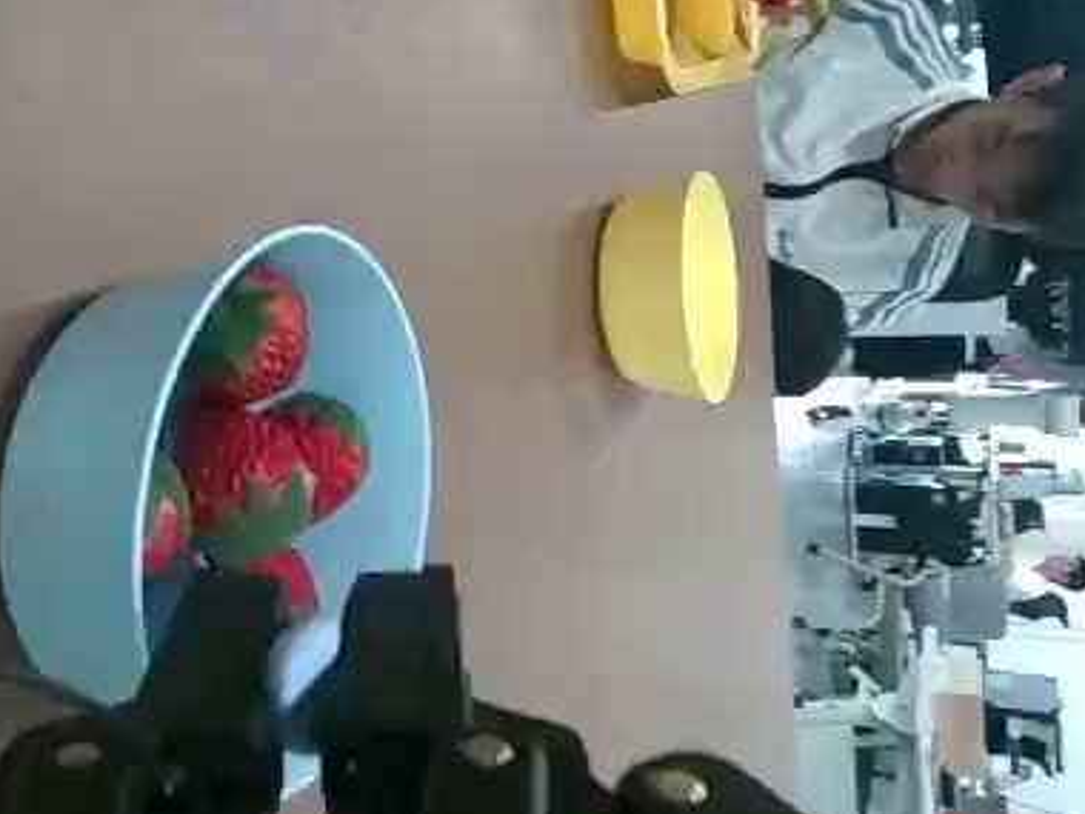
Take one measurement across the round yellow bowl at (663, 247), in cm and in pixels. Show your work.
Real span ≈ 10.0 cm
Edges: (668, 189), (668, 392)
Apparent span = 392 − 189 = 203 px
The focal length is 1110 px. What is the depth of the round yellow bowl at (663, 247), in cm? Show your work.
Depth = focal length × real span / apparent span = 1110 × 10.0 / 203 = 54.7 cm
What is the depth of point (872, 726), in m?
2.537
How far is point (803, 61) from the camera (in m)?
1.334
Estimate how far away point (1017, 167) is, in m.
1.162
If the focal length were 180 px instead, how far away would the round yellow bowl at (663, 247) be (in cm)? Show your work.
Depth = focal length × real span / apparent span = 180 × 10.0 / 203 = 8.9 cm
